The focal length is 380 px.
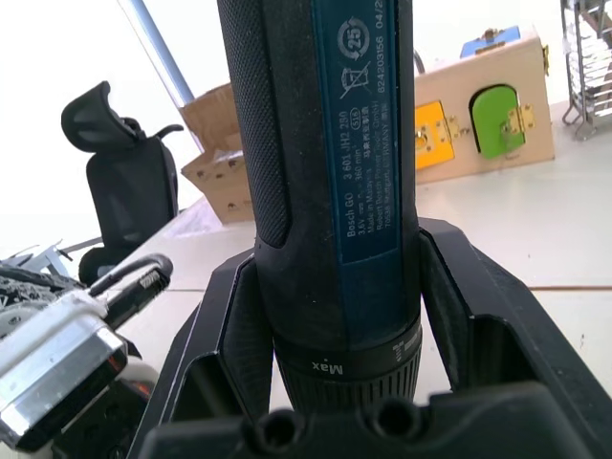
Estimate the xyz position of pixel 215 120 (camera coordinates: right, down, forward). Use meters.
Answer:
(-0.162, -0.197, 0.649)

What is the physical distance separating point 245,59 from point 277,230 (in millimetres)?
31

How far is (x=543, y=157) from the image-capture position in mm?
393

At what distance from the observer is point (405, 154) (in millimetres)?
68

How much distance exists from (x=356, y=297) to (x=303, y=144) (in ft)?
0.103

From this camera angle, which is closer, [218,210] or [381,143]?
[381,143]

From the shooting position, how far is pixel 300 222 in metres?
0.068

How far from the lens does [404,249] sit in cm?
7.4

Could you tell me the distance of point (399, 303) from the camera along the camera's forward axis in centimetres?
7.7

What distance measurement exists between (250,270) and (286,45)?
4.7 centimetres

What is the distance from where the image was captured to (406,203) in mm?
71

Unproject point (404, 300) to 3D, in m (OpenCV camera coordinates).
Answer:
(0.020, 0.014, 0.078)

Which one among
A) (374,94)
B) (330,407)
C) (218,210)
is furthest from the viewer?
(218,210)

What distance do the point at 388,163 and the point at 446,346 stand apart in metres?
0.036

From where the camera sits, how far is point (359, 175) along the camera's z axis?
0.211ft

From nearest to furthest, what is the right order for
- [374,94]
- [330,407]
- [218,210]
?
[374,94], [330,407], [218,210]

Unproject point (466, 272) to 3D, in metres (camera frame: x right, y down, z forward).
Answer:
(0.029, 0.007, 0.067)

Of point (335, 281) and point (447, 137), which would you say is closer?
point (335, 281)

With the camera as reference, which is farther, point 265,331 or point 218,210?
point 218,210

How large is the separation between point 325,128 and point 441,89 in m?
0.375

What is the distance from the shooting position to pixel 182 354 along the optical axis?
0.209 ft

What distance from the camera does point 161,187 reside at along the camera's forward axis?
98.4 cm

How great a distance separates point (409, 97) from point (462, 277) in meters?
0.034
